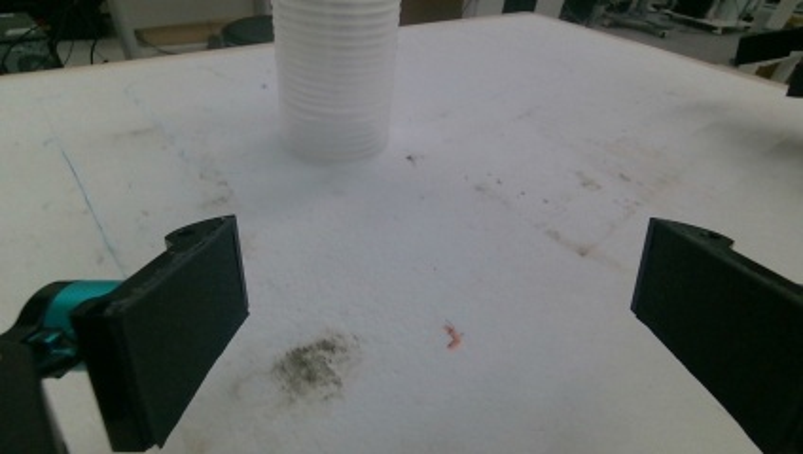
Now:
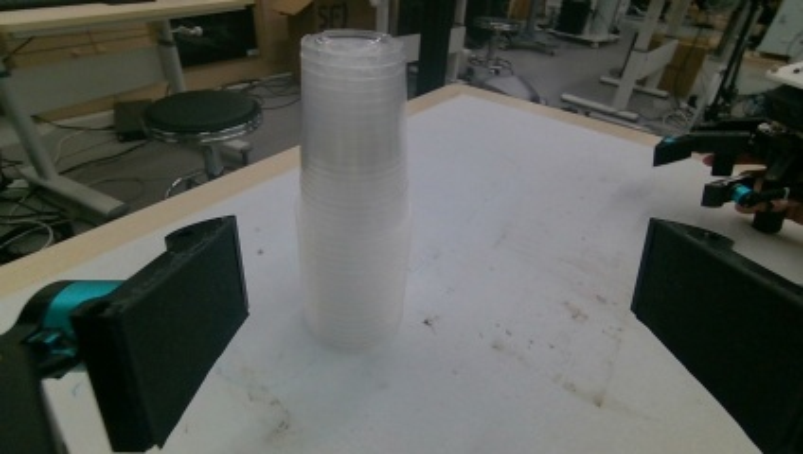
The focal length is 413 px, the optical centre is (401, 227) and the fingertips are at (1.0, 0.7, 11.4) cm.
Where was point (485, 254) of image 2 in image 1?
[500, 123]
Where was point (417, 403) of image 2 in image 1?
[369, 211]
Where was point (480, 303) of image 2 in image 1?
[476, 155]
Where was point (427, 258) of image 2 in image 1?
[432, 115]
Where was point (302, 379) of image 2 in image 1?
[257, 173]
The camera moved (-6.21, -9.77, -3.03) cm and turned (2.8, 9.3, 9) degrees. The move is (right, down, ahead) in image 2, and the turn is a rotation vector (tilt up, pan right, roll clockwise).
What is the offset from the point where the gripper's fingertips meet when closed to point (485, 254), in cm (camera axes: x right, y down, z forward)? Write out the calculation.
In image 1: (500, 123)
Lens distortion: small
Without the rotation = (500, 123) rotated by (-2.8, -9.3, -9) degrees = (416, 138)
Parallax in y = 138 − 254 = -116 px
Pixels from centre = 138 − 227 = -89 px
Depth = (focal length × move down − pixels from centre × move ahead) ÷ parallax = (413 × (-9.77) − (-89) × (-3.03)) ÷ (-116) = (-4035.01 − 269.67) ÷ (-116) = -4304.68 ÷ (-116) = 37.1 cm
Right of the camera = (x − centre x) × depth ÷ focal length = (485 − 401) × 37.1 ÷ 413 = 7.5 cm
Down from the camera = (y − centre y) × depth ÷ focal length = (254 − 227) × 37.1 ÷ 413 = 2.4 cm
From the fingertips = (right, down, depth) − fingertips = (7.5, 2.4, 37.1) − (1.0, 0.7, 11.4) = (6.5, 1.7, 25.7) cm
Is that point where the fingertips would close? no
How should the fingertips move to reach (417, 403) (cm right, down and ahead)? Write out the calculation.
In image 1: (369, 211)
Lens distortion: small
Without the rotation = (369, 211) rotated by (-2.8, -9.3, -9) degrees = (300, 242)
Parallax in y = 242 − 403 = -161 px
Pixels from centre = 242 − 227 = 15 px
Depth = (focal length × move down − pixels from centre × move ahead) ÷ parallax = (413 × (-9.77) − 15 × (-3.03)) ÷ (-161) = (-4035.01 − (-45.45)) ÷ (-161) = -3989.56 ÷ (-161) = 24.8 cm
Right of the camera = (x − centre x) × depth ÷ focal length = (417 − 401) × 24.8 ÷ 413 = 1.0 cm
Down from the camera = (y − centre y) × depth ÷ focal length = (403 − 227) × 24.8 ÷ 413 = 10.6 cm
From the fingertips = (right, down, depth) − fingertips = (1.0, 10.6, 24.8) − (1.0, 0.7, 11.4) = (0.0, 9.9, 13.4) cm
Is that point where the fingertips would close? no
